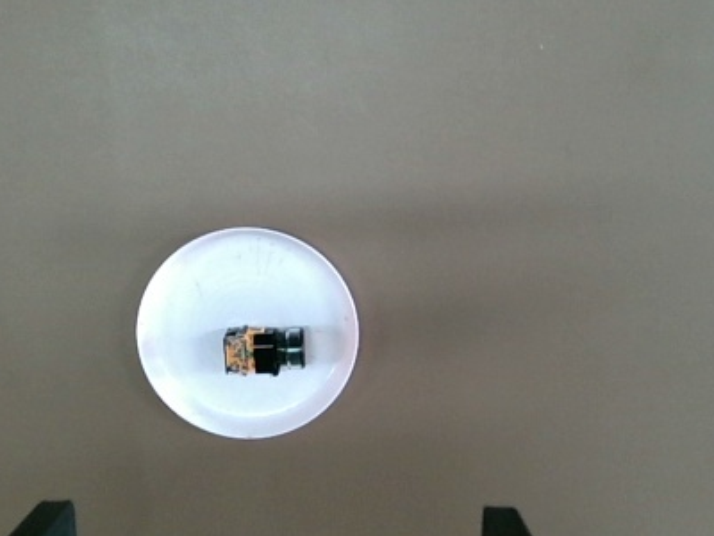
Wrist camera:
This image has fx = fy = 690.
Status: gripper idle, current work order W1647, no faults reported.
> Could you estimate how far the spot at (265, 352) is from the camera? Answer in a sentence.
It's about 0.566 m away.
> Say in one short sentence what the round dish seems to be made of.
It seems to be made of smooth, hard plastic or ceramic.
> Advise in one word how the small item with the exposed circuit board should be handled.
Gently
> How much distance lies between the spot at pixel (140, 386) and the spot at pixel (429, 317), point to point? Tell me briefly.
About 0.260 m apart.
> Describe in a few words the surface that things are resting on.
A plain, grey-brown flat surface
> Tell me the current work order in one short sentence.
The current work order is W1647.
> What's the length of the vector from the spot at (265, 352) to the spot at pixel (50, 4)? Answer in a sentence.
It's about 0.322 m.
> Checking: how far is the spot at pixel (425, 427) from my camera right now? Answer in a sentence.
The depth is 0.626 m.
